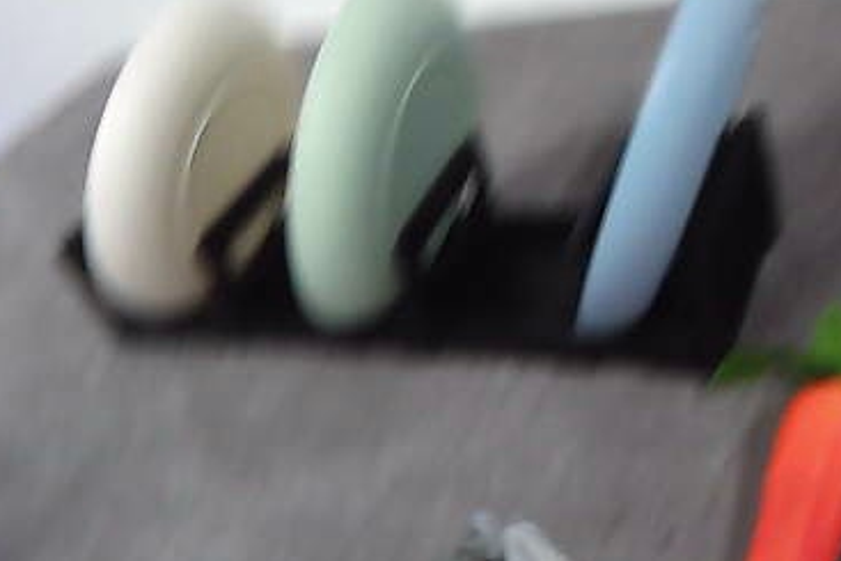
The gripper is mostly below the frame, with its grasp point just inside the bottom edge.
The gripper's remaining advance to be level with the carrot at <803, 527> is 21.7 cm.
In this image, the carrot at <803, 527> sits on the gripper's right.
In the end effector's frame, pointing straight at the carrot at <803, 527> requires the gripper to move down.
